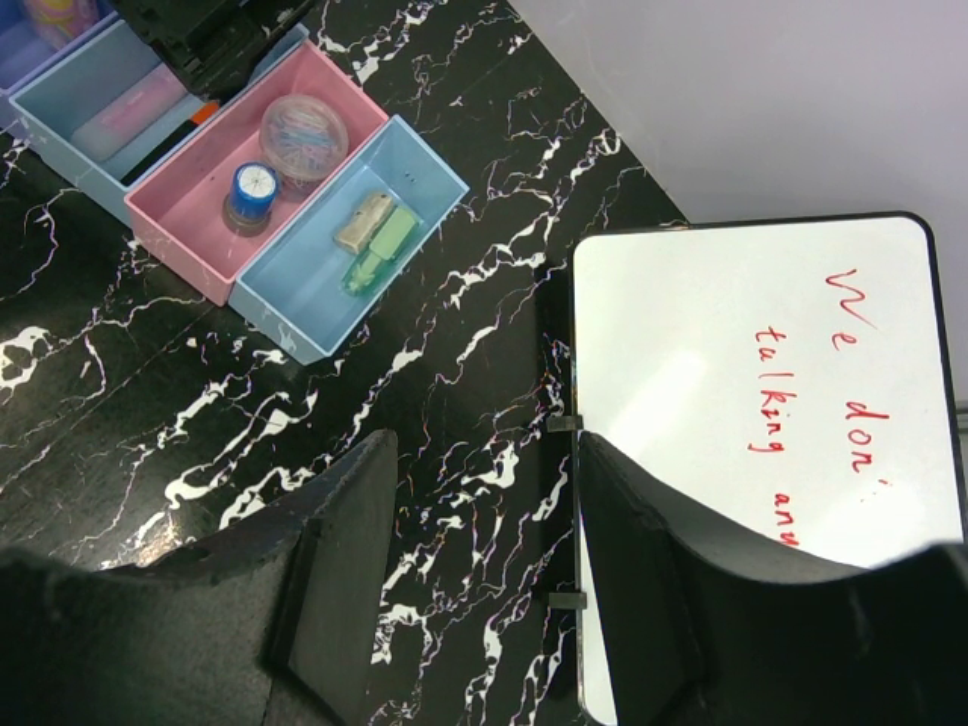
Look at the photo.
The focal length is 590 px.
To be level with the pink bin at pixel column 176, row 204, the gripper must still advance 27.3 cm.
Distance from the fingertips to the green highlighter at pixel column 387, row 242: 35.0 cm.
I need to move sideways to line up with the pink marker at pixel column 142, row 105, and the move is 23.5 cm left.
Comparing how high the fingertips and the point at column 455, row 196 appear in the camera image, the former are lower.
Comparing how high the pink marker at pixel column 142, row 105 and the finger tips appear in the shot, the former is higher.
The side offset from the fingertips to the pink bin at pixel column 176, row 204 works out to 21.7 cm left.
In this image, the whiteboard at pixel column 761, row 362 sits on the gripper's right.
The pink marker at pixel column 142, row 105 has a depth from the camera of 40.2 cm.
